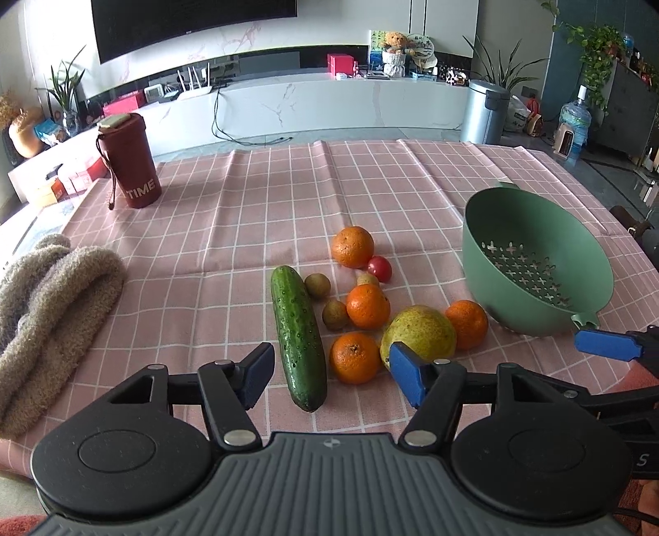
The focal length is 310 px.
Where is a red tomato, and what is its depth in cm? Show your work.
Position in the image: (378, 265)
Endpoints: (370, 259), (390, 276)
Size in the image = sqrt((390 - 370)**2 + (276 - 259)**2) = 26 px
Real size ~ 2.8 cm
Distance = focal length * real size / size in the image = 310 * 2.8 / 26 = 33.4 cm
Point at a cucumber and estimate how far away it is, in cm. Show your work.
Position in the image: (300, 346)
Endpoints: (279, 342), (319, 334)
Size in the image = sqrt((319 - 279)**2 + (342 - 334)**2) = 41 px
Real size ~ 3.5 cm
Distance = focal length * real size / size in the image = 310 * 3.5 / 41 = 26.5 cm
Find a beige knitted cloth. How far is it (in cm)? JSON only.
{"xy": [69, 285], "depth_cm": 24.8}
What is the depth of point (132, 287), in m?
0.324
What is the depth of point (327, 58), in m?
1.550
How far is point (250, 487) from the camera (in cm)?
4.5
